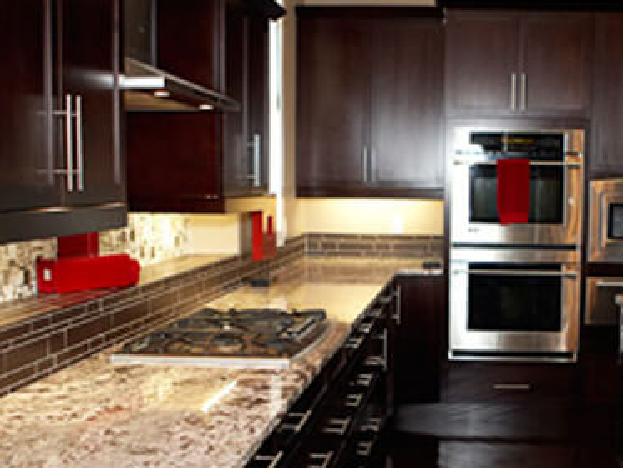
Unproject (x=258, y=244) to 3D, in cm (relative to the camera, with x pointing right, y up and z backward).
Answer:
(-26, -6, -428)

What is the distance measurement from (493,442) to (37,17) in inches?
137

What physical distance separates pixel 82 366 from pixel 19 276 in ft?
1.05

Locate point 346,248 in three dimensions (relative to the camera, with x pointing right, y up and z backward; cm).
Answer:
(25, -10, -567)

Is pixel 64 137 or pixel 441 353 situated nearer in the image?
pixel 64 137

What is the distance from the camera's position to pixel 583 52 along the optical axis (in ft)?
16.0

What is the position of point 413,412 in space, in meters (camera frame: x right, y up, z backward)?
(0.62, -1.08, -4.99)

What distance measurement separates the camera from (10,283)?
8.23ft

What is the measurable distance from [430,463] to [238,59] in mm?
2197

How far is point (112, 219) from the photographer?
2.23 meters

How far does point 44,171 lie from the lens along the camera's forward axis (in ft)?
6.29

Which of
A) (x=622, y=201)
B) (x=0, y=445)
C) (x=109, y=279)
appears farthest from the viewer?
(x=622, y=201)

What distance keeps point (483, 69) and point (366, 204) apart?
123 centimetres

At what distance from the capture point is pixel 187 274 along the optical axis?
3.47 meters

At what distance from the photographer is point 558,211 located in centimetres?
486

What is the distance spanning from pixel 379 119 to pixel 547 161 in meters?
1.09

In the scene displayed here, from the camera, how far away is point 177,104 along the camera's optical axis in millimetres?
2821

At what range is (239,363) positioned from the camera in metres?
2.47

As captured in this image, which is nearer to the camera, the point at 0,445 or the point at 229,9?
the point at 0,445

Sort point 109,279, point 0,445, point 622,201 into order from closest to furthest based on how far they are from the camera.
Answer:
point 0,445 → point 109,279 → point 622,201

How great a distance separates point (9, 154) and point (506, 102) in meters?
3.70

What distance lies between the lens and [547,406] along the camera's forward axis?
491 centimetres

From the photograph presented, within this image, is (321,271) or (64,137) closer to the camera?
(64,137)
